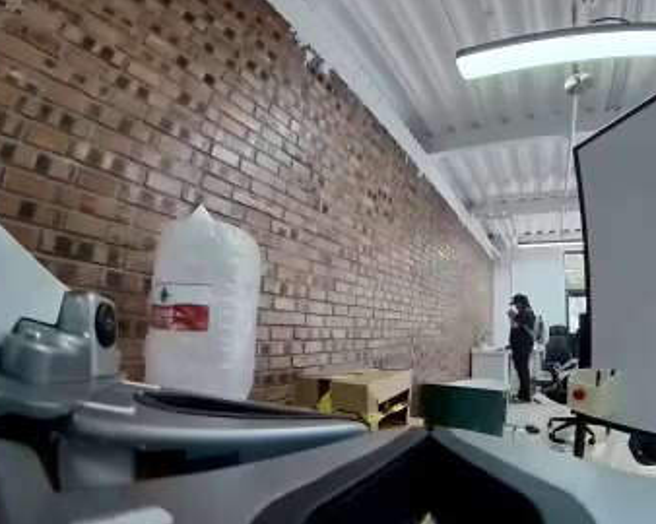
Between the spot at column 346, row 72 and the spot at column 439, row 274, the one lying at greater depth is the spot at column 439, row 274.
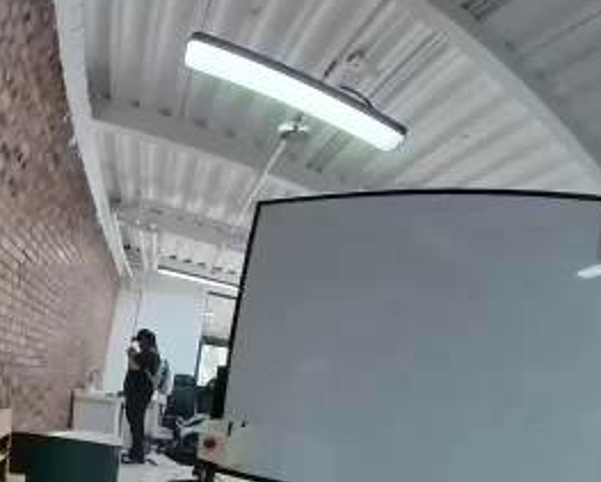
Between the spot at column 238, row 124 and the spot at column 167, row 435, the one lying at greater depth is the spot at column 167, row 435.
